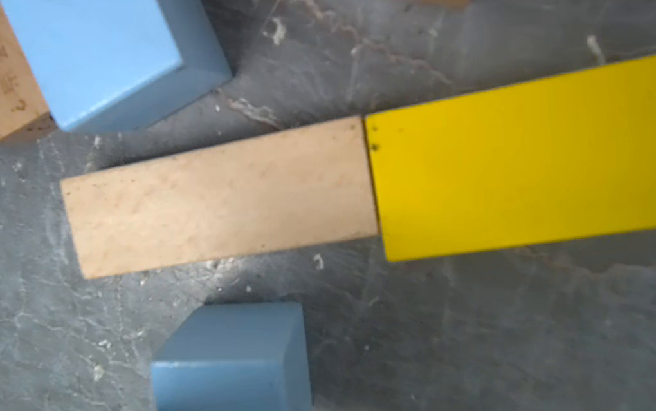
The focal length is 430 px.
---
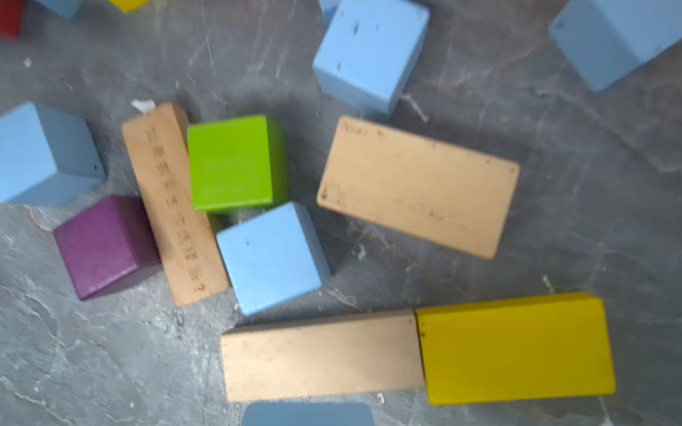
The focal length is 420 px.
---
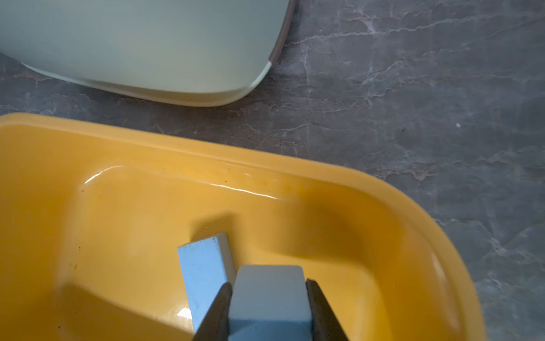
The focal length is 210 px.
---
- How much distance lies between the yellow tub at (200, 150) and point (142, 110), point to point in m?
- About 0.116 m
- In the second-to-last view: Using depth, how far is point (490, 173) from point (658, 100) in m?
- About 0.076 m
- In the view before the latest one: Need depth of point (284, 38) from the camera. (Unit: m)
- About 0.175 m
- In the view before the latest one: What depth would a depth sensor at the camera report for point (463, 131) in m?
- About 0.168 m
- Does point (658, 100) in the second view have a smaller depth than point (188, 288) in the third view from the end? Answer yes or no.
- No
